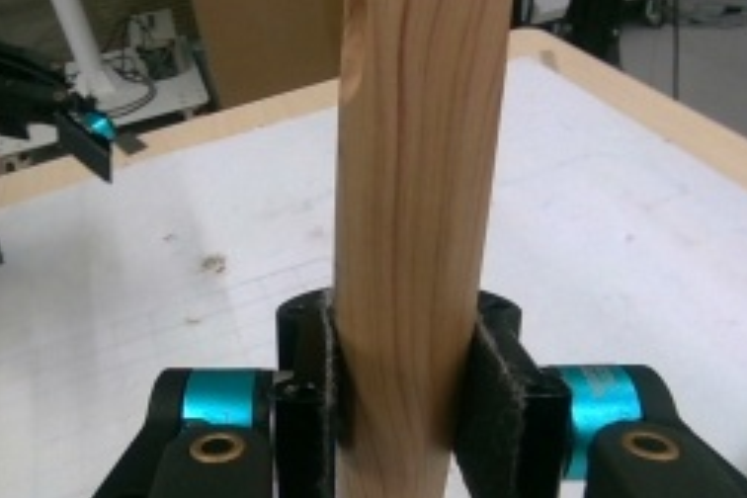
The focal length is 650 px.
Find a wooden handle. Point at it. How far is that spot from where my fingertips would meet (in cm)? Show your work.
Where the fingertips would meet: at (377, 367), depth ≈ 11.2 cm
Wooden handle: at (425, 10), depth ≈ 7.0 cm
Forward = object depth - fingertip depth = 7.0 - 11.2 = -4.2 cm
Right of the fingertips ≈ 0.2 cm
Down from the fingertips ≈ -4.2 cm
Distance = √(forward² + right² + down²) = √((-4.2)² + 0.2² + (-4.2)²) = 5.9 cm
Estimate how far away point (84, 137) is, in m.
0.33
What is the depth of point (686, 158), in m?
0.44
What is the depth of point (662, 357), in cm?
31.6
